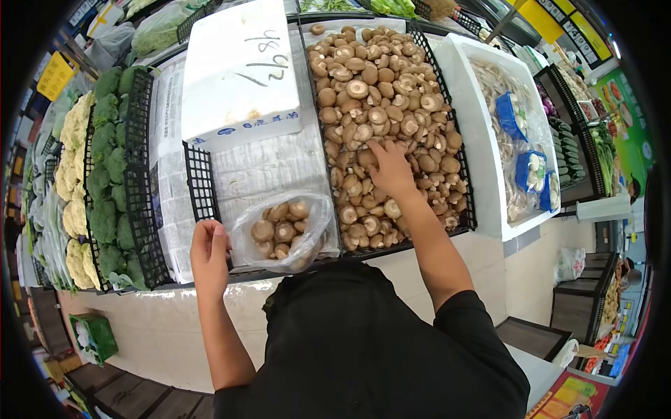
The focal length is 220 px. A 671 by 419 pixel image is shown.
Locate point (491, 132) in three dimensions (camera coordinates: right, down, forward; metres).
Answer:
(0.399, -0.208, 0.400)

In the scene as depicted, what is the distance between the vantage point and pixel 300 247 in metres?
0.382

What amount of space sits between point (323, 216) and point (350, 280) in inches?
5.75

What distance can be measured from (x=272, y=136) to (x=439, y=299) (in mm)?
535

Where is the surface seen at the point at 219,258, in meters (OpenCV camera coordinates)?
(-0.162, 0.061, 0.276)

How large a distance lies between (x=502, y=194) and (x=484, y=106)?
0.745 feet

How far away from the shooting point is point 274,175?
54.8 cm

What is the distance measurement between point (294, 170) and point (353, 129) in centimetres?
19.5

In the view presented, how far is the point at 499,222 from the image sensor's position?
430 millimetres

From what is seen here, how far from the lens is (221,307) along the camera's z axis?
0.286 meters

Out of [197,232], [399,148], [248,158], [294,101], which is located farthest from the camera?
[248,158]

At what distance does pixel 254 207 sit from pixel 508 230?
0.598 metres

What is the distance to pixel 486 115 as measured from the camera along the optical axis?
397mm

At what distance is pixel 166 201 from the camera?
46.6cm

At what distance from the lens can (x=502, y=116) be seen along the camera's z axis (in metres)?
0.398

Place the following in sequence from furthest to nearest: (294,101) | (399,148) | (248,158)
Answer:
1. (248,158)
2. (399,148)
3. (294,101)

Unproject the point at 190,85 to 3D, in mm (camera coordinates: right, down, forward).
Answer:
(-321, -294, 341)

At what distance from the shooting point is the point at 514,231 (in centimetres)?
43.4

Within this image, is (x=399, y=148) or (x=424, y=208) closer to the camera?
(x=424, y=208)

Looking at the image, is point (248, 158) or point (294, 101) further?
point (248, 158)

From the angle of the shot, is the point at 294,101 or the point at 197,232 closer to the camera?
the point at 197,232

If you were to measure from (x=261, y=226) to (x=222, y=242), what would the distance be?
0.475 ft

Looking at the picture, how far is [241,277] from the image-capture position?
1.640ft
